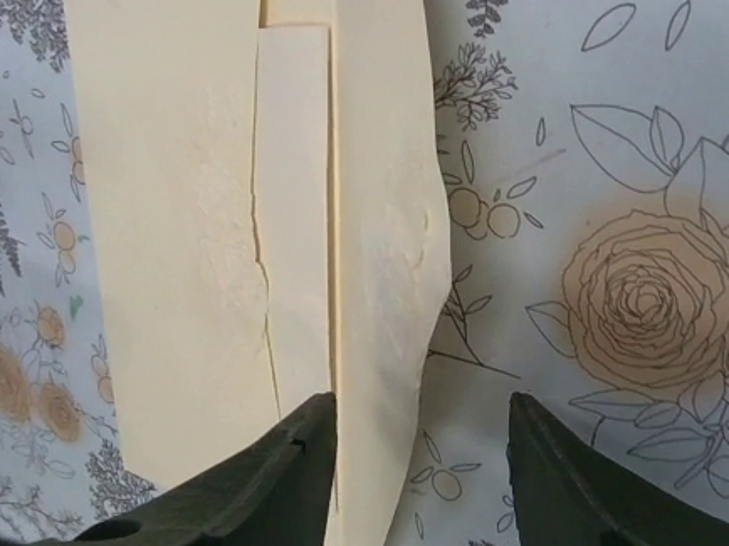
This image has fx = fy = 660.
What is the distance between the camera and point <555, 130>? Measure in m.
0.142
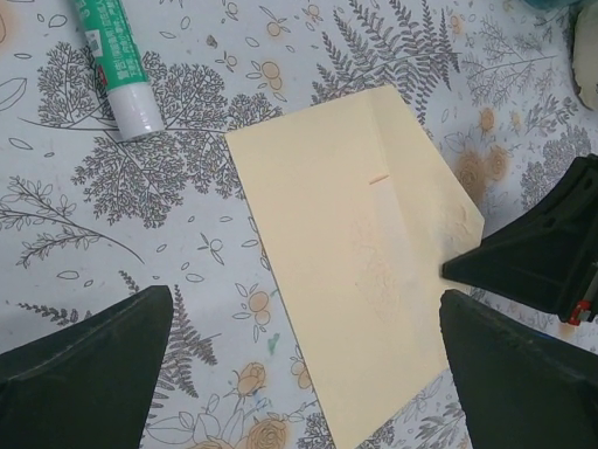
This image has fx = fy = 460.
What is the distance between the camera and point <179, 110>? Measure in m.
0.236
